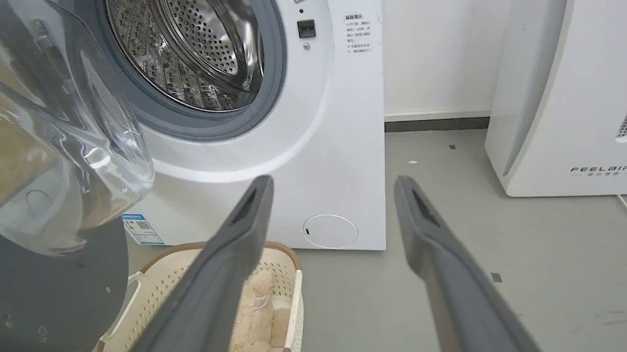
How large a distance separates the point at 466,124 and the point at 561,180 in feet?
1.220

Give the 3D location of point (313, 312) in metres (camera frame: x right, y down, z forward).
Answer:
(0.001, 0.266, 0.601)

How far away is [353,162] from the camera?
1.651ft

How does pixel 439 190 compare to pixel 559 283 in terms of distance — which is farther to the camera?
pixel 439 190

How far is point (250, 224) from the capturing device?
88 millimetres

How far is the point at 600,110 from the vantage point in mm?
524

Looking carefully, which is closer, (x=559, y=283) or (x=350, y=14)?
(x=350, y=14)

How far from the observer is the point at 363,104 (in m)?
0.430

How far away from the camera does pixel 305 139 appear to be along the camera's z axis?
1.618ft

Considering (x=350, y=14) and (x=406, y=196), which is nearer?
(x=406, y=196)

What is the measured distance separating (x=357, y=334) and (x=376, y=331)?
35mm

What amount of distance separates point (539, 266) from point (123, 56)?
888 millimetres

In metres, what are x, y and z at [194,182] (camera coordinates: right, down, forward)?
(-0.229, 0.011, 0.596)

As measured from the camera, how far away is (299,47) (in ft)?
1.350

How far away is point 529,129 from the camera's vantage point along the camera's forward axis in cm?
63.0

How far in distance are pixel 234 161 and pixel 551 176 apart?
2.255 ft

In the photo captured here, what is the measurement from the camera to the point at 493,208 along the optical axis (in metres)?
0.725
